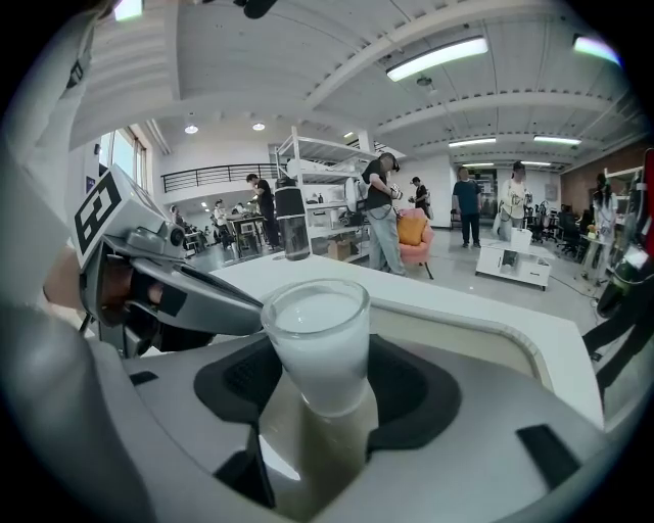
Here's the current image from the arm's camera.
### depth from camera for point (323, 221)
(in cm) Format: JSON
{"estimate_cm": 215.0}

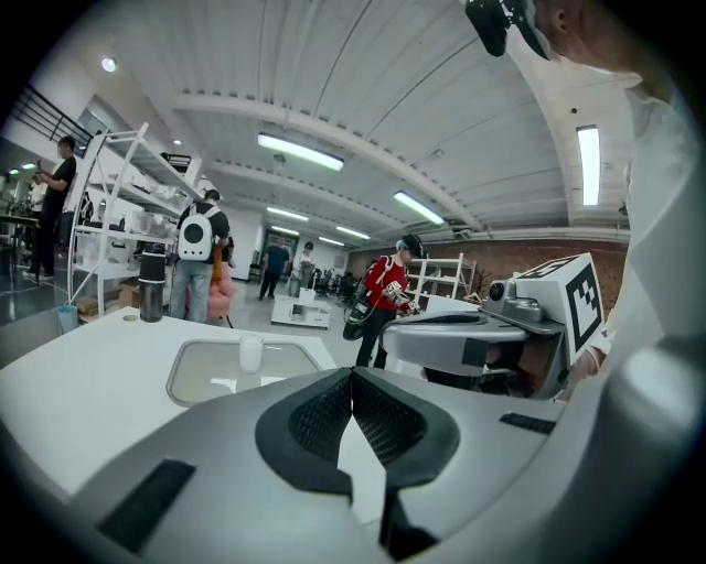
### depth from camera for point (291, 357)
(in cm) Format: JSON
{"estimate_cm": 46.2}

